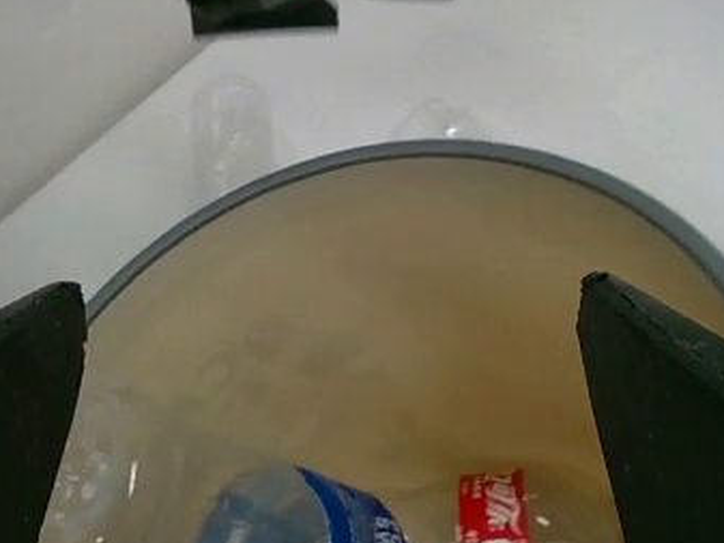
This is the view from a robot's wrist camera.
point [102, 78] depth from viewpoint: 0.768 m
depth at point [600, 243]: 0.259 m
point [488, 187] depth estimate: 0.275 m
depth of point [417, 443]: 0.403 m
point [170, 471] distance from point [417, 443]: 0.124 m
